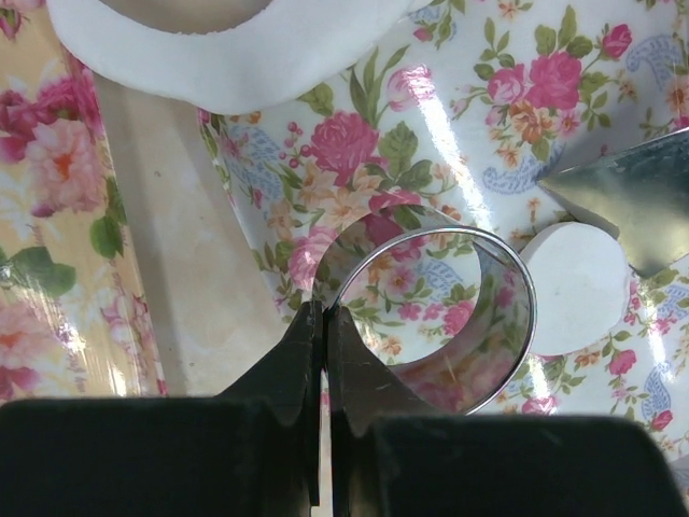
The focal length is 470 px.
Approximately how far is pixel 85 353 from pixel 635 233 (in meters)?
0.241

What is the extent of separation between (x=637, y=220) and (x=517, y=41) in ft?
0.314

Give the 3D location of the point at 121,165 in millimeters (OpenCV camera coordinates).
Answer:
(-83, -34, 167)

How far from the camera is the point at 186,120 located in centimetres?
16.8

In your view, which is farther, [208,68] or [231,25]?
[231,25]

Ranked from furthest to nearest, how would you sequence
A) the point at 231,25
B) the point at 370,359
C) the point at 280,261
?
the point at 280,261, the point at 231,25, the point at 370,359

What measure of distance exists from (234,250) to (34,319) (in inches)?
3.13

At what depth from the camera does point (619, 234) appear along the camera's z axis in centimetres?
21.4

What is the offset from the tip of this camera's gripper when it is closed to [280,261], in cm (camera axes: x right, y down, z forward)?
(-1.9, -1.8, 3.7)

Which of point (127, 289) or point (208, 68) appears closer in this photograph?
point (208, 68)

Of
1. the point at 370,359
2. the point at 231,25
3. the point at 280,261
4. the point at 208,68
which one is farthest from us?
the point at 280,261

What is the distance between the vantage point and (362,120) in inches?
7.11

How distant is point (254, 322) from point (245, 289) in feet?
0.051

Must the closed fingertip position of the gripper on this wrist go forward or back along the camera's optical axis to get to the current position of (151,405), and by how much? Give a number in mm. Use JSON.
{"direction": "back", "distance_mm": 116}

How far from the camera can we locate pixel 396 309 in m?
0.208

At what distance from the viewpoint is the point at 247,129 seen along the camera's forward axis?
0.172 m

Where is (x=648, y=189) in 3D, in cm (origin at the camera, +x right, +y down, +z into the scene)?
(13.1, -3.0, 20.5)

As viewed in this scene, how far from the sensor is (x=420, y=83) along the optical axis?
182 mm

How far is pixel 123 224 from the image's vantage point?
0.515 ft

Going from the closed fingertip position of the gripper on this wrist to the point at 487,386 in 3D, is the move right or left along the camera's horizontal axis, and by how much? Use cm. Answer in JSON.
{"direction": "right", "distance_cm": 5.4}

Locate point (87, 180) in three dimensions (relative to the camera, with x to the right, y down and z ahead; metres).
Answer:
(-0.093, -0.028, 0.163)

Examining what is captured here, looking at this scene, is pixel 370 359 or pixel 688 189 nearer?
pixel 370 359

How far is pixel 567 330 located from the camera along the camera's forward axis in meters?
0.222

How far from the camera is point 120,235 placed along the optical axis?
16.1 centimetres

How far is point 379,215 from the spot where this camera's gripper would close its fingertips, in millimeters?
40

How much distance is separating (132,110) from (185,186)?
0.032 m

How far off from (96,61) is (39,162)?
45 millimetres
